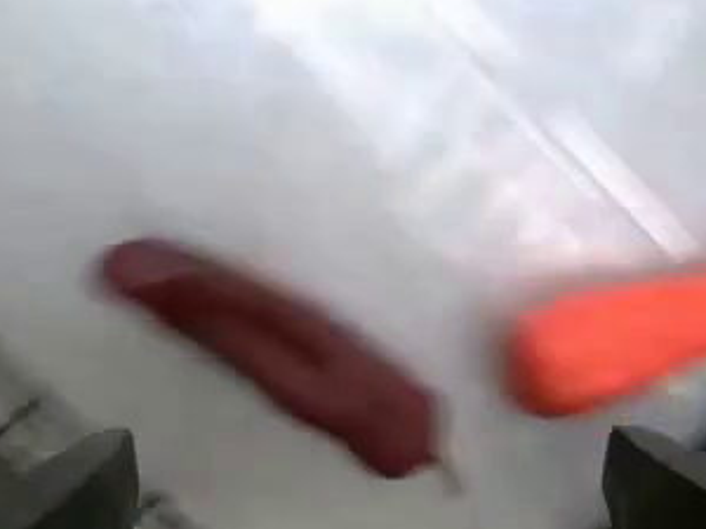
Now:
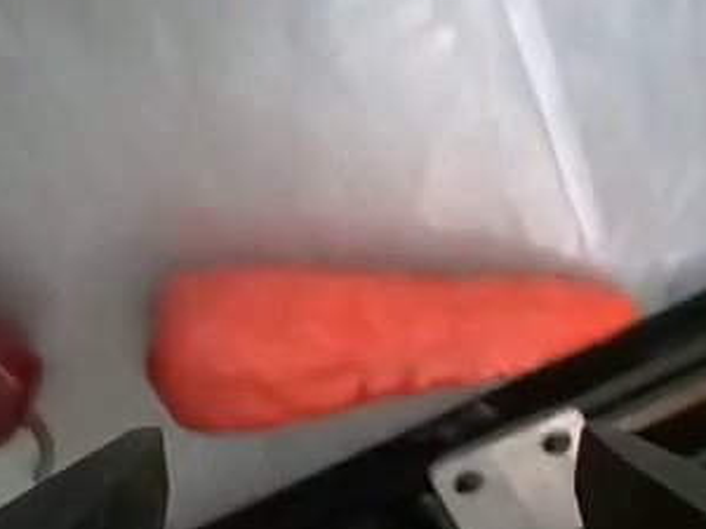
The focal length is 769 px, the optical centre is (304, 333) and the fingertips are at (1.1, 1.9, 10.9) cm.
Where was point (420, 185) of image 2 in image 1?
[658, 214]
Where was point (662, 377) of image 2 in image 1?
out of view
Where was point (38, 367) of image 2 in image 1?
[437, 399]
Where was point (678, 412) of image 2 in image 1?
out of view
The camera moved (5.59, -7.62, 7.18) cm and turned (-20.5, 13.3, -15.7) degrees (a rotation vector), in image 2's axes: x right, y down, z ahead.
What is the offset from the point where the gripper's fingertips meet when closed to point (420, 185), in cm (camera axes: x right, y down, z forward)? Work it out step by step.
In image 1: (658, 214)
Lens distortion: small
Corrected for the turn = (658, 214) rotated by (20.5, -13.3, 15.7) degrees = (541, 13)
Parallax in y = 13 - 185 = -172 px
Pixels from centre = 13 - 333 = -320 px
Depth = (focal length * move down - pixels from centre * move ahead) / parallax = (769 * (-7.62) - (-320) * 7.18) / (-172) = (-5859.78 - (-2297.6)) / (-172) = -3562.18 / (-172) = 20.7 cm
Right of the camera = (x - centre x) * depth / focal length = (420 - 304) * 20.7 / 769 = 3.1 cm
Down from the camera = (y - centre y) * depth / focal length = (185 - 333) * 20.7 / 769 = -4.0 cm
Offset = (right, down, depth) - fingertips = (3.1, -4.0, 20.7) - (1.1, 1.9, 10.9) = (2.0, -5.9, 9.8) cm
Would closing now pinch that exact spot? no
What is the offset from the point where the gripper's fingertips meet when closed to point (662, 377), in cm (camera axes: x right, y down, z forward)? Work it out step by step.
In image 1: out of view, so can't triangulate
Estimated depth ~ 23.8 cm
Right of the camera = (x - centre x) * depth / focal length = (662 - 304) * 23.8 / 769 = 11.1 cm
Down from the camera = (y - centre y) * depth / focal length = (377 - 333) * 23.8 / 769 = 1.4 cm
Offset = (right, down, depth) - fingertips = (11.1, 1.4, 23.8) - (1.1, 1.9, 10.9) = (10.0, -0.5, 12.9) cm
Would closing now pinch that exact spot? no
